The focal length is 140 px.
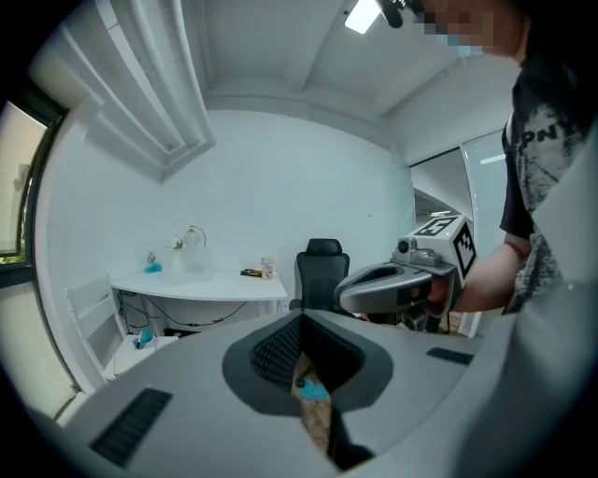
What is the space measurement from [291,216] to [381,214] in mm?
1211

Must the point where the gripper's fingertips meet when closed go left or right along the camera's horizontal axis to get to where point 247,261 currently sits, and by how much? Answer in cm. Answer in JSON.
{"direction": "left", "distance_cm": 50.5}

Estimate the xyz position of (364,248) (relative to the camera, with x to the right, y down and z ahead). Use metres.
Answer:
(0.788, 0.116, 1.632)

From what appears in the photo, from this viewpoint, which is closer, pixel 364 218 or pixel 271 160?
pixel 271 160

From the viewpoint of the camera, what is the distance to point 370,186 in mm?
1649

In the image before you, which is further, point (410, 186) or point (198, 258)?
point (410, 186)

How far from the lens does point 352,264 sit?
1.586 meters

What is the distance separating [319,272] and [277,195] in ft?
2.751

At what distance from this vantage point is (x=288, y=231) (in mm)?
1367

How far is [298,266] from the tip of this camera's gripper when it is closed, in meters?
1.222

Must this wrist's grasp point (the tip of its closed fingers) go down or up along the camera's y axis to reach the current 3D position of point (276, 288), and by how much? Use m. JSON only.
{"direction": "down", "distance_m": 0.266}

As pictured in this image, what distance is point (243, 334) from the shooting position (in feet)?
0.219

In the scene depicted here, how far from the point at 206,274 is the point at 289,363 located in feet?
4.097

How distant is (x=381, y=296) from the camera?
12.7 cm

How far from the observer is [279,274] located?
53.22 inches

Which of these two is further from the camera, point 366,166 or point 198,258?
point 366,166

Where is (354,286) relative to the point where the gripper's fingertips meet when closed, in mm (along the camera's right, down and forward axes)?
(53, -1, 39)

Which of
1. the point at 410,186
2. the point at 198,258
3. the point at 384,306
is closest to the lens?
the point at 384,306

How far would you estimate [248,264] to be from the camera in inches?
49.88

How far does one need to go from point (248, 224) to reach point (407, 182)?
8.024 feet

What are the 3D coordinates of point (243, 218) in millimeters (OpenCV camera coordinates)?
(-527, -190, 1247)

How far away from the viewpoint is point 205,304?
3.296 feet

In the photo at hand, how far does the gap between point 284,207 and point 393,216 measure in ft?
5.047

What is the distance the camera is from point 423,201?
2.084 metres

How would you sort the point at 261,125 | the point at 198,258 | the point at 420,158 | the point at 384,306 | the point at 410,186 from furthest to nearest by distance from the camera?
the point at 410,186
the point at 420,158
the point at 261,125
the point at 198,258
the point at 384,306

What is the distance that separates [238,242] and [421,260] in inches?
51.59

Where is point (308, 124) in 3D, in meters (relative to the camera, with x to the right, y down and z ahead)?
(0.101, -1.368, 1.403)
